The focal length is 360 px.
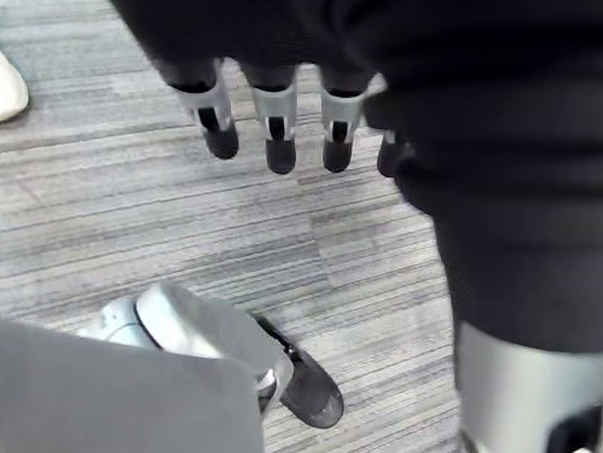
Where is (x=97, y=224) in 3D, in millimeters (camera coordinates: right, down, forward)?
(-271, -4, 505)

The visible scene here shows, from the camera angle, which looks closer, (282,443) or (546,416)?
(546,416)

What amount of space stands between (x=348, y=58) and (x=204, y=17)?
0.117ft

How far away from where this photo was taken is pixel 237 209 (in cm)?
54.0

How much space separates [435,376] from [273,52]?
1.773 ft

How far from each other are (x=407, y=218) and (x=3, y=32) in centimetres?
66.8

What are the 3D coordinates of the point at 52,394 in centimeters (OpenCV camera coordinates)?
(-6.4, 4.3, 10.0)

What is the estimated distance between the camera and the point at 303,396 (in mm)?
462

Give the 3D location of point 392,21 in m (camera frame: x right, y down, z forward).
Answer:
(0.016, -0.035, 0.061)

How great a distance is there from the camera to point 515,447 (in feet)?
0.23

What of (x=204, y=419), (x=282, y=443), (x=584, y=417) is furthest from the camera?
(x=282, y=443)

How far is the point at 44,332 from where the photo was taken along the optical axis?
110 millimetres

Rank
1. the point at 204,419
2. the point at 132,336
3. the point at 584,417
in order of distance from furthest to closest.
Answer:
the point at 132,336 → the point at 204,419 → the point at 584,417

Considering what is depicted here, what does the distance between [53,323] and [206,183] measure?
25.4 cm

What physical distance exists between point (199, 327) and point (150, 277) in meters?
0.32

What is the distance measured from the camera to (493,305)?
6.7 cm

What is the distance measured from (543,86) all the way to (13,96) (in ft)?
2.08

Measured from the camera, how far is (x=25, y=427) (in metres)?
0.09

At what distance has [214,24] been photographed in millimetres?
88

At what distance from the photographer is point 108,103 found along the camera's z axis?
0.55 metres

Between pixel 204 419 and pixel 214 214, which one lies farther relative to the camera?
pixel 214 214

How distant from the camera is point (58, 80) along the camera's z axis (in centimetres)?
54.7

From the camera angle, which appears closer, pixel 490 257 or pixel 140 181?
pixel 490 257
